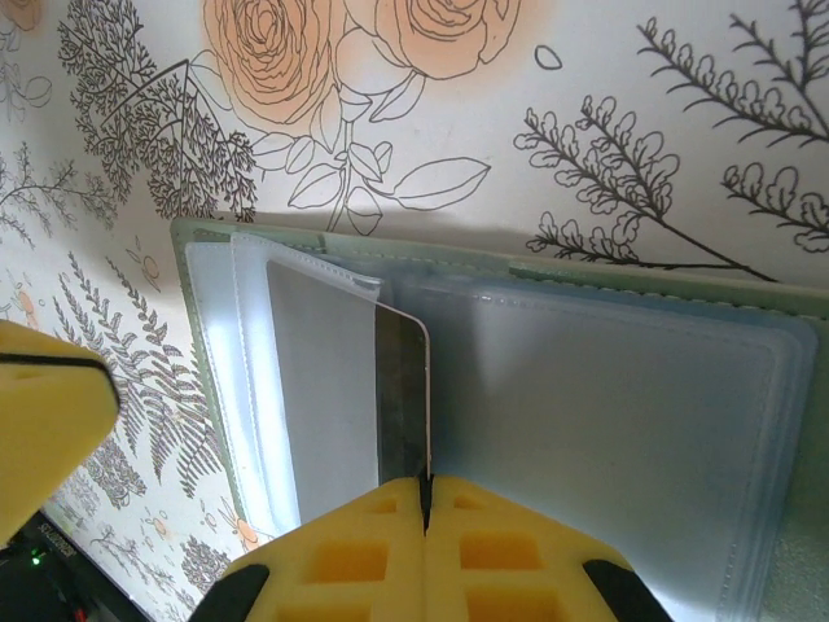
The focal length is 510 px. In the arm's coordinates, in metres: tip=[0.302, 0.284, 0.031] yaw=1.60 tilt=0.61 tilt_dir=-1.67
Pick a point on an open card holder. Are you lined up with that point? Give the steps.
Open card holder: pixel (622, 376)
Spot straight below the gripper: (455, 470)
Offset right in the picture ~ 0.029 m
Offset up in the picture ~ 0.029 m
Picture right, in the arm's axes = (cos(yaw), sin(yaw)) = (cos(1.60), sin(1.60)) = (-0.029, 1.000)
Picture up, in the arm's axes = (-sin(yaw), cos(yaw)) = (-1.000, -0.029)
Move = offset right * picture right + offset up * picture up = 0.029 * (-0.029, 1.000) + 0.029 * (-1.000, -0.029) = (-0.030, 0.028) m
Goal = tip + move = (0.302, 0.284) + (-0.030, 0.028) = (0.272, 0.312) m
Distance to move = sqrt((-0.030)**2 + 0.028**2) = 0.041 m
Lined up (within 0.02 m)? 0.041 >= 0.02, so no
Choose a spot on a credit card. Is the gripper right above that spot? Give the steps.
Credit card: pixel (402, 390)
Spot straight below the gripper: (455, 470)
Offset right in the picture ~ -0.008 m
Offset up in the picture ~ 0.018 m
Picture right, in the arm's axes = (cos(yaw), sin(yaw)) = (cos(1.60), sin(1.60)) = (-0.029, 1.000)
Picture up, in the arm's axes = (-sin(yaw), cos(yaw)) = (-1.000, -0.029)
Move = offset right * picture right + offset up * picture up = -0.008 * (-0.029, 1.000) + 0.018 * (-1.000, -0.029) = (-0.018, -0.009) m
Goal = tip + move = (0.302, 0.284) + (-0.018, -0.009) = (0.284, 0.275) m
Distance to move = sqrt((-0.018)**2 + (-0.009)**2) = 0.02012 m
Lined up (within 0.02 m)? 0.02012 >= 0.02, so no
